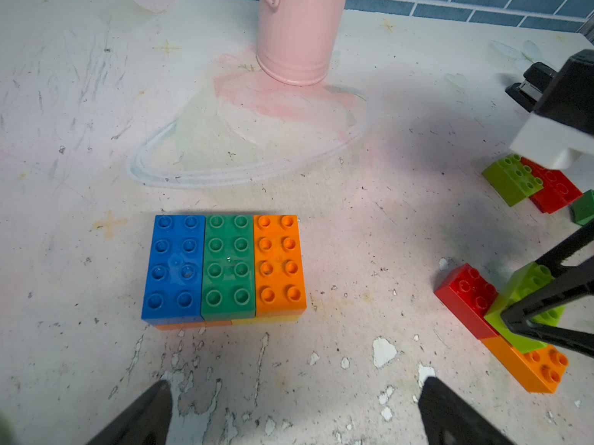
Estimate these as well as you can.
### Turning the picture a quarter turn clockwise, is the orange brick at <278, 255> then above or below the blue brick at <173, 290>?
Below

### To close the gap between the blue brick at <173, 290> and the orange brick at <278, 255> by moving only the orange brick at <278, 255>, which way should the arm slide it in the image, left or right?
Left

### To push the block at <464, 292> off the farther of the photo's left and right edges, which side of it do I poke, left or right?
Right

